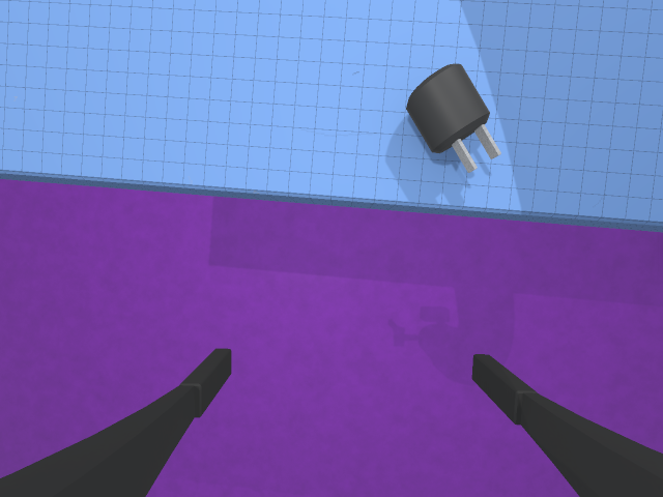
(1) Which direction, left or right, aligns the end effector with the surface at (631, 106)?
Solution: right
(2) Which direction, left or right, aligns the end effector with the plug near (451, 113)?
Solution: right
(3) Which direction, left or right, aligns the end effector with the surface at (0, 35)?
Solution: left
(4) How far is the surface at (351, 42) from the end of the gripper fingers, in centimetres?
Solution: approximately 17 centimetres
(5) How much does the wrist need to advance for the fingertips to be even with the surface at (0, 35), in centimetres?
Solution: approximately 5 centimetres
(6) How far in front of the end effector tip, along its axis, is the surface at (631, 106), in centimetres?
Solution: approximately 3 centimetres
